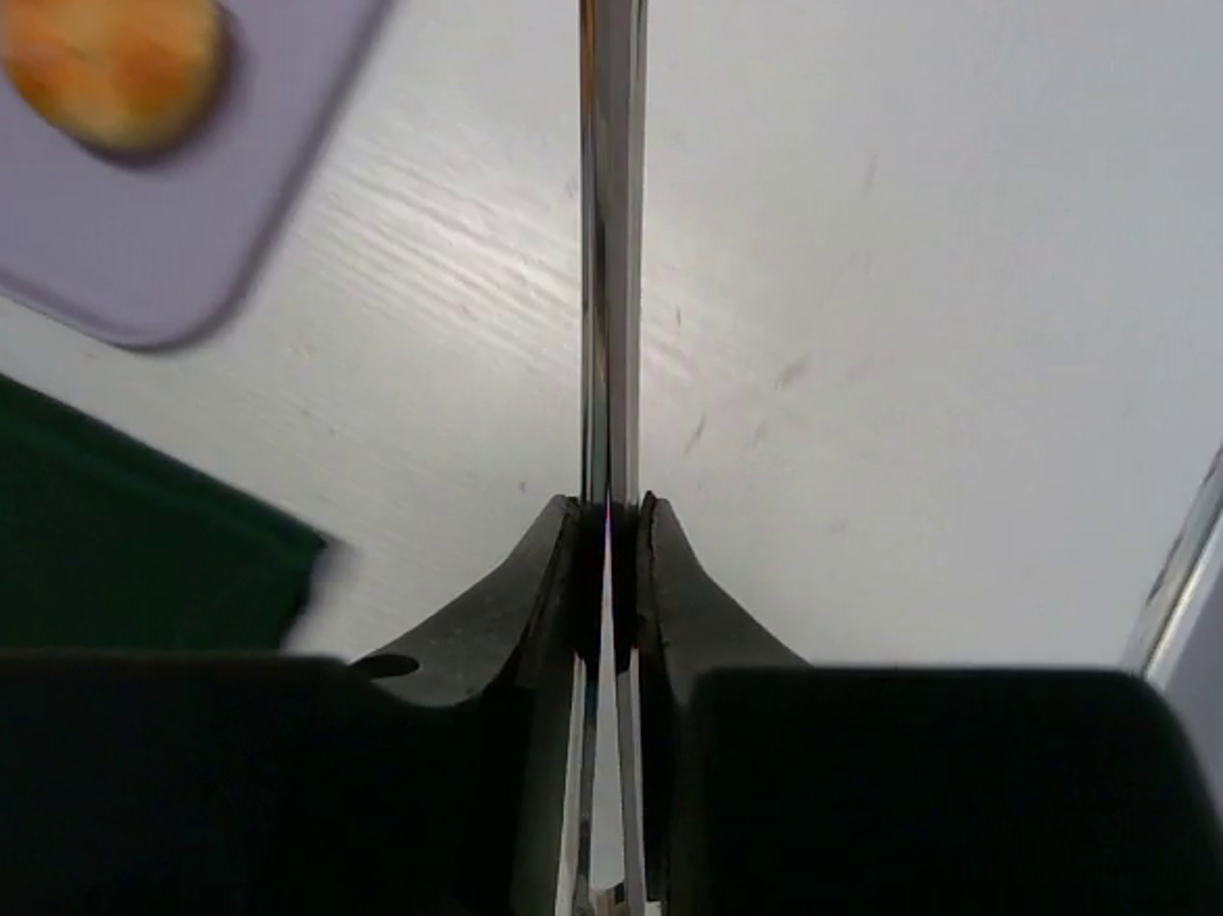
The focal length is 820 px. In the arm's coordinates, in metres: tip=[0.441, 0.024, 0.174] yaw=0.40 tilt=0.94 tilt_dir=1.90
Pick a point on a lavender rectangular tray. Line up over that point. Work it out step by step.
Lavender rectangular tray: at (134, 253)
Going straight down, the gripper lands at: (593, 493)
Gap right in the picture: about -0.164 m
Gap up in the picture: about 0.085 m
Picture right, in the arm's axes = (cos(yaw), sin(yaw)) = (cos(0.40), sin(0.40)) = (0.921, 0.389)
Picture up, in the arm's axes = (-sin(yaw), cos(yaw)) = (-0.389, 0.921)
Move = gap right * picture right + gap up * picture up = -0.164 * (0.921, 0.389) + 0.085 * (-0.389, 0.921) = (-0.184, 0.014) m
Goal = tip + move = (0.441, 0.024) + (-0.184, 0.014) = (0.257, 0.038) m
Distance to move = sqrt((-0.184)^2 + 0.014^2) = 0.185 m
Lined up already (within 0.02 m)? 0.185 >= 0.02, so no
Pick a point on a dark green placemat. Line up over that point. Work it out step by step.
Dark green placemat: at (111, 545)
Going straight down, the gripper lands at: (593, 493)
Gap right in the picture: about -0.163 m
Gap up in the picture: about -0.018 m
Picture right, in the arm's axes = (cos(yaw), sin(yaw)) = (cos(0.40), sin(0.40)) = (0.921, 0.389)
Picture up, in the arm's axes = (-sin(yaw), cos(yaw)) = (-0.389, 0.921)
Move = gap right * picture right + gap up * picture up = -0.163 * (0.921, 0.389) + (-0.018) * (-0.389, 0.921) = (-0.143, -0.080) m
Goal = tip + move = (0.441, 0.024) + (-0.143, -0.080) = (0.298, -0.056) m
Distance to move = sqrt((-0.143)^2 + (-0.080)^2) = 0.164 m
Lined up already (within 0.02 m)? 0.164 >= 0.02, so no
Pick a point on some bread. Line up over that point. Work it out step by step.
Bread: at (107, 23)
Going straight down, the gripper lands at: (593, 493)
Gap right in the picture: about -0.154 m
Gap up in the picture: about 0.147 m
Picture right, in the arm's axes = (cos(yaw), sin(yaw)) = (cos(0.40), sin(0.40)) = (0.921, 0.389)
Picture up, in the arm's axes = (-sin(yaw), cos(yaw)) = (-0.389, 0.921)
Move = gap right * picture right + gap up * picture up = -0.154 * (0.921, 0.389) + 0.147 * (-0.389, 0.921) = (-0.199, 0.075) m
Goal = tip + move = (0.441, 0.024) + (-0.199, 0.075) = (0.242, 0.099) m
Distance to move = sqrt((-0.199)^2 + 0.075^2) = 0.213 m
Lined up already (within 0.02 m)? 0.213 >= 0.02, so no
